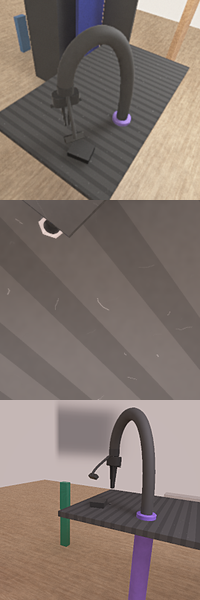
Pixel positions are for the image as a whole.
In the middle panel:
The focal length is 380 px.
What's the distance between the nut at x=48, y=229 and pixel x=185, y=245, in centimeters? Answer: Taking depth into account, the nut at x=48, y=229 and pixel x=185, y=245 are 5.9 centimeters apart.
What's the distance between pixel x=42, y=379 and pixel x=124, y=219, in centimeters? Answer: Taking depth into account, pixel x=42, y=379 and pixel x=124, y=219 are 12.3 centimeters apart.
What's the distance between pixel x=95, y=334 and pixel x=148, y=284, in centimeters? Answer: Taking depth into account, pixel x=95, y=334 and pixel x=148, y=284 are 4.5 centimeters apart.
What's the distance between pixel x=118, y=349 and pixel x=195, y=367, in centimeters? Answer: Taking depth into account, pixel x=118, y=349 and pixel x=195, y=367 are 4.7 centimeters apart.
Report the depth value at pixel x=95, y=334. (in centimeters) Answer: Pixel x=95, y=334 is at a depth of 20.7 centimeters.
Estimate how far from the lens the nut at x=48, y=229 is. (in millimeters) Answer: The nut at x=48, y=229 appears at a camera distance of 166 millimeters.
